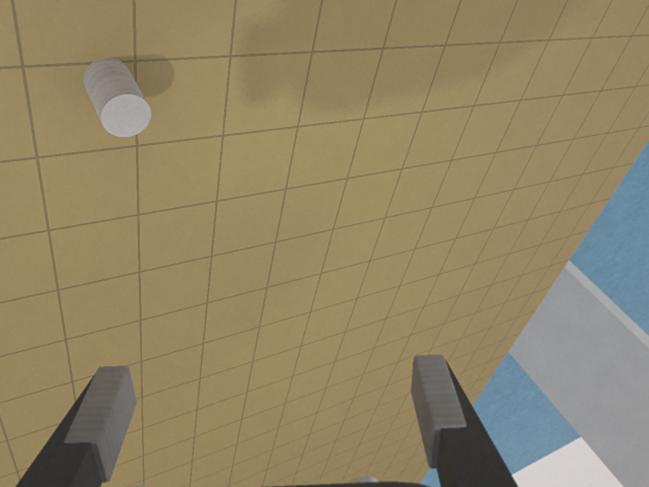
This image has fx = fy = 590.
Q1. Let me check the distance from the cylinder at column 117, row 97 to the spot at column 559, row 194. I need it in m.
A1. ~0.377 metres

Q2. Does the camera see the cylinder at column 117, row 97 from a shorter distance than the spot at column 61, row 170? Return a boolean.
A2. true

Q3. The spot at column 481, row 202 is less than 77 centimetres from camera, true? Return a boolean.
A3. true

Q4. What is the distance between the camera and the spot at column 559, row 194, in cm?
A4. ~47.5 centimetres

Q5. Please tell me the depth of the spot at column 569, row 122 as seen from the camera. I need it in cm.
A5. ~40.9 centimetres

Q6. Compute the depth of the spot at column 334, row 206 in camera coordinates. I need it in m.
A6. ~0.346 metres

